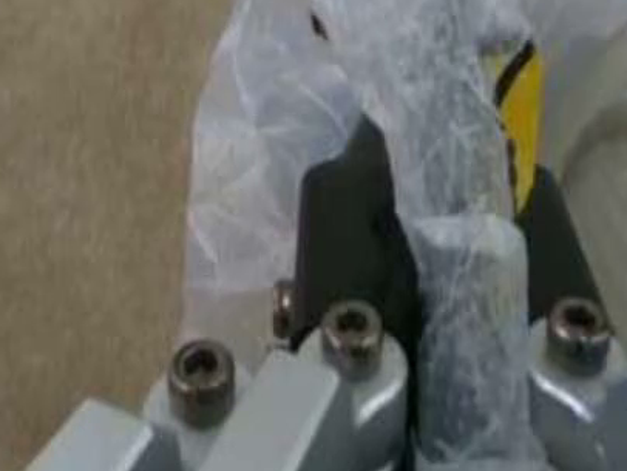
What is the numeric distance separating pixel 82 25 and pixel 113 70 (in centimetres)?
4.2

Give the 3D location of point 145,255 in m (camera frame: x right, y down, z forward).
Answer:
(-0.105, 0.009, 0.480)

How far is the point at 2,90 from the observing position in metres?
0.525

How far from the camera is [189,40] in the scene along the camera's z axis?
572 mm

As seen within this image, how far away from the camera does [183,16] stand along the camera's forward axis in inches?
22.98

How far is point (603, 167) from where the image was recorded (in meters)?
0.155

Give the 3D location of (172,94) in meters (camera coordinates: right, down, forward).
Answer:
(-0.102, -0.077, 0.545)

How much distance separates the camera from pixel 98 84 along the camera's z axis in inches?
21.27

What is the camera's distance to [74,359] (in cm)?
44.3

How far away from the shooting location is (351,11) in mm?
107

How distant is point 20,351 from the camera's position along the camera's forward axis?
44.1 centimetres

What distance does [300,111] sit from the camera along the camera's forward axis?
5.44 inches

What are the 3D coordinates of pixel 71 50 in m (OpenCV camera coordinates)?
(-0.176, -0.102, 0.551)
